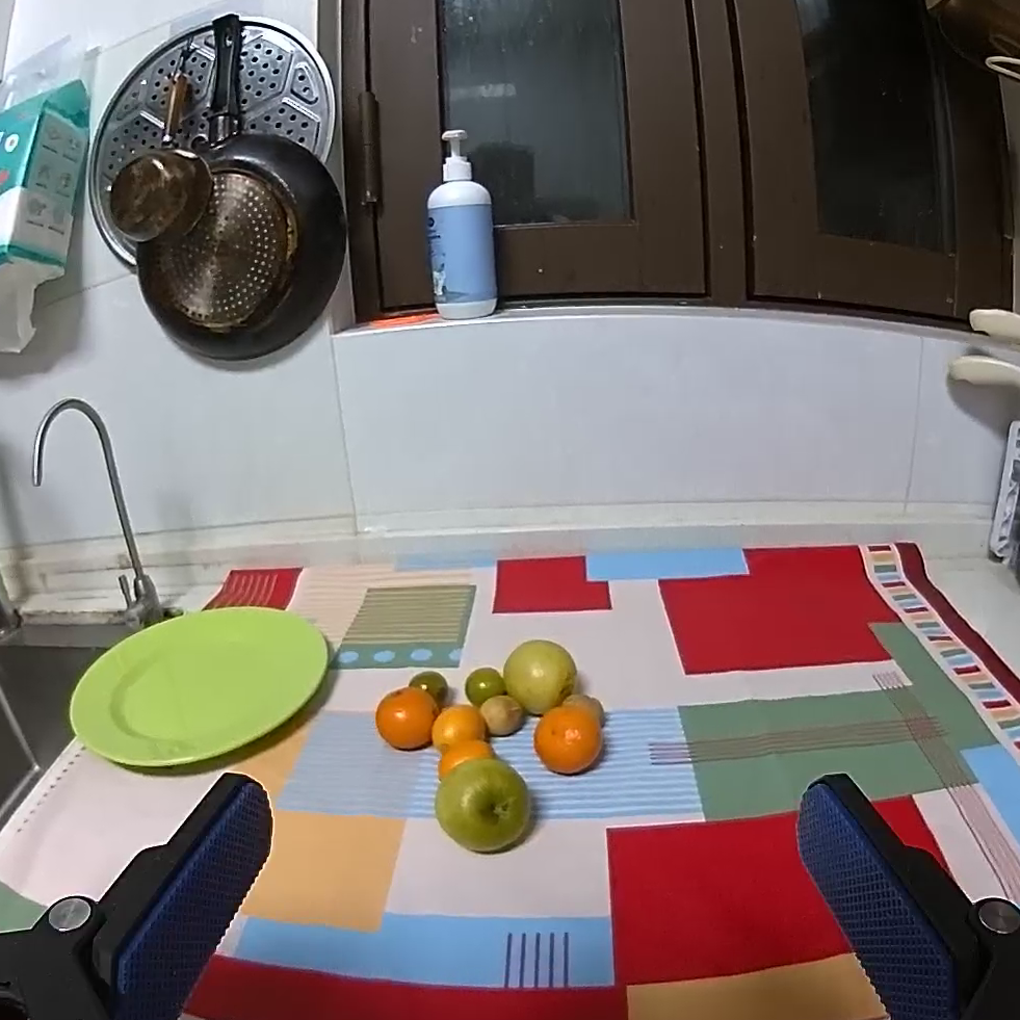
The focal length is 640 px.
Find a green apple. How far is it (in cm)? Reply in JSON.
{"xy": [481, 803], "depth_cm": 30.8}
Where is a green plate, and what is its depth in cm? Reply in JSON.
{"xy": [199, 685], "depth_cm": 46.3}
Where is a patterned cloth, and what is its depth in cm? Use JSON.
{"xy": [631, 1014], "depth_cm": 23.0}
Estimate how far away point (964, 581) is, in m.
0.57
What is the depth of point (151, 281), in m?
0.49
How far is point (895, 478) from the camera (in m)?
0.60
